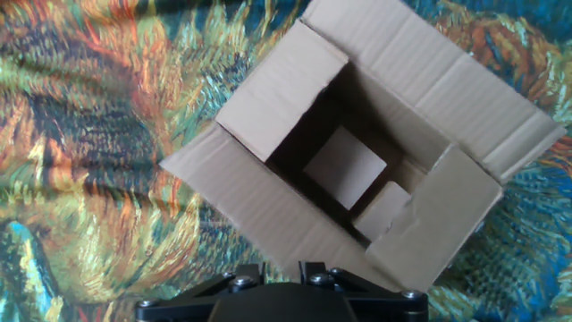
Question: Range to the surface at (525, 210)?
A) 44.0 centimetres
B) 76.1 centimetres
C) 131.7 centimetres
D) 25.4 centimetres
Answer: A) 44.0 centimetres

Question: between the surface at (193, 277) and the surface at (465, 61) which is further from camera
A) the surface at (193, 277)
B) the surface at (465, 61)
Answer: A) the surface at (193, 277)

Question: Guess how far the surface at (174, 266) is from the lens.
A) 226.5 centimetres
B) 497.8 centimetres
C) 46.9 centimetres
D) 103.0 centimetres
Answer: C) 46.9 centimetres

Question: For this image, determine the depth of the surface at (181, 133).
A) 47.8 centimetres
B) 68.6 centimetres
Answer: A) 47.8 centimetres

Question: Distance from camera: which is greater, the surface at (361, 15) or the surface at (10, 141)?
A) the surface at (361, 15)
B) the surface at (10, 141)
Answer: B) the surface at (10, 141)

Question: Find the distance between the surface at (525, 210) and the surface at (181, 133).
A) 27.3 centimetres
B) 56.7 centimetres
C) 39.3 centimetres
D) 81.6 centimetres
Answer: C) 39.3 centimetres

